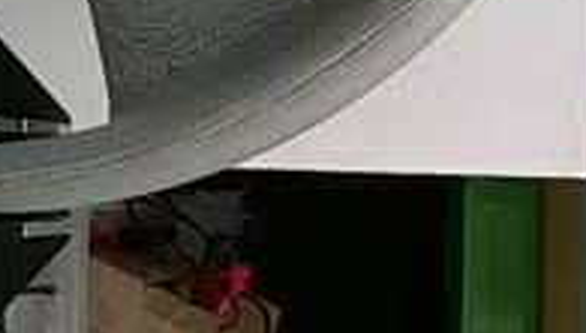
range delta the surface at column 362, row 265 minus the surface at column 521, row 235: 85 cm
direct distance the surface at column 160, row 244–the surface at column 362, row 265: 54 cm
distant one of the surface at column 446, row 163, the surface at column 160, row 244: the surface at column 160, row 244
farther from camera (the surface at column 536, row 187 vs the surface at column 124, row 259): the surface at column 124, row 259
